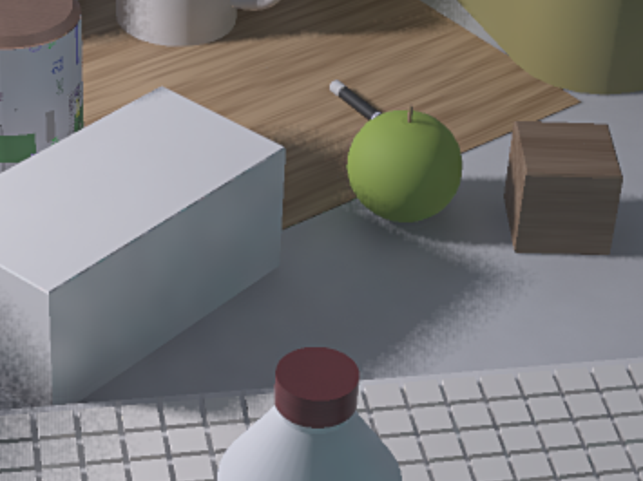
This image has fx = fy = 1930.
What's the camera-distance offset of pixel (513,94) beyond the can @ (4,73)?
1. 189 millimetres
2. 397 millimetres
1. 189 millimetres
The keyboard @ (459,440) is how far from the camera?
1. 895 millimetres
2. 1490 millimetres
1. 895 millimetres
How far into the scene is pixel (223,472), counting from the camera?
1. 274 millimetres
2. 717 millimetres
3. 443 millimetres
2. 717 millimetres
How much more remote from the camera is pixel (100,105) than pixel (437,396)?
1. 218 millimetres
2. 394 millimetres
1. 218 millimetres
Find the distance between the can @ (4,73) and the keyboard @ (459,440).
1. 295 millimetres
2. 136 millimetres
1. 295 millimetres
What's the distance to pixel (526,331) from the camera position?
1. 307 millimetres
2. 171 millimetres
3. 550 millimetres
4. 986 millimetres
4. 986 millimetres
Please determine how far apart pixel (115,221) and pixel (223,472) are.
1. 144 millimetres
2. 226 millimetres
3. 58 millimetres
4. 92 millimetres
2. 226 millimetres
